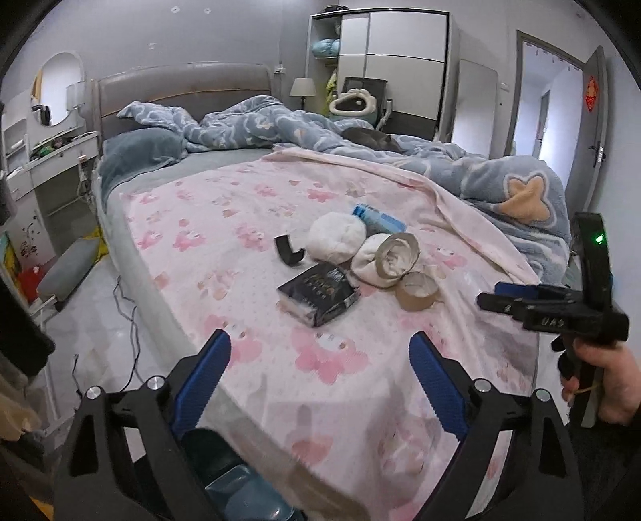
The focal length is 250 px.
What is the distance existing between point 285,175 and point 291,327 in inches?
19.03

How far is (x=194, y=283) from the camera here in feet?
0.898

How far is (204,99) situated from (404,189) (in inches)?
66.95

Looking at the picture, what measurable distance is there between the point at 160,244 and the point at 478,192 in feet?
1.873

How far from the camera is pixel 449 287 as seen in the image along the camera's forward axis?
25.2cm

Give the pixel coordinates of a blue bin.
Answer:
(240, 493)

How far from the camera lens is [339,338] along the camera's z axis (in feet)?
0.710

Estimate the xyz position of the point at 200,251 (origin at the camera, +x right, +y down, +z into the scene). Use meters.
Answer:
(-0.170, -0.021, 0.325)

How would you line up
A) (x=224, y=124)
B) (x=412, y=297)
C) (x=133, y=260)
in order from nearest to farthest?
1. (x=412, y=297)
2. (x=133, y=260)
3. (x=224, y=124)

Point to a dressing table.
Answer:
[52, 168]

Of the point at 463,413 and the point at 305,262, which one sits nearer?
the point at 463,413

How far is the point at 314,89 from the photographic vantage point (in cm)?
206.7

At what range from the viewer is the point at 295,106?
2.156m

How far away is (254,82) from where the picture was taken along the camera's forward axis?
5.286 ft

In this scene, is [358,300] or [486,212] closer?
[358,300]

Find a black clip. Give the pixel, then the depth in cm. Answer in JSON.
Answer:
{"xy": [287, 251], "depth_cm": 31.2}

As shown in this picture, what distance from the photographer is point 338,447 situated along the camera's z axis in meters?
0.140

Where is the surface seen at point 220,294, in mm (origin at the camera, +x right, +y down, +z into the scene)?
(-110, 32, 259)

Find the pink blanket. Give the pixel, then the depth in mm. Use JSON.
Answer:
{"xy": [224, 225], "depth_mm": 383}

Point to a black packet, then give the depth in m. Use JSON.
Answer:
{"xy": [319, 293], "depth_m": 0.241}

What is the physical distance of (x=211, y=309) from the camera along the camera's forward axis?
24.3cm

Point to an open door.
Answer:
(591,127)

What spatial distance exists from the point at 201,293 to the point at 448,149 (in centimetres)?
86.4
